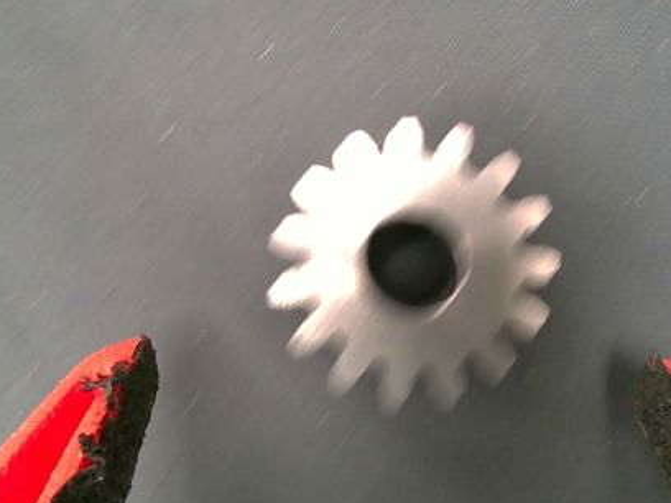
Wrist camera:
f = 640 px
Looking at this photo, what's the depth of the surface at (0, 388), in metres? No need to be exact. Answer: It's about 0.12 m away.
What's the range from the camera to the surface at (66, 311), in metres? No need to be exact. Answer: The depth is 0.12 m.
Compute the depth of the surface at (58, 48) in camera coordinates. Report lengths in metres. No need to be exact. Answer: 0.12 m, roughly.
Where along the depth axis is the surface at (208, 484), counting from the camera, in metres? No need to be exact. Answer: The surface at (208, 484) sits about 0.12 m away.
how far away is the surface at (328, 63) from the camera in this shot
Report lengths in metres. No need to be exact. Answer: The depth is 0.12 m.
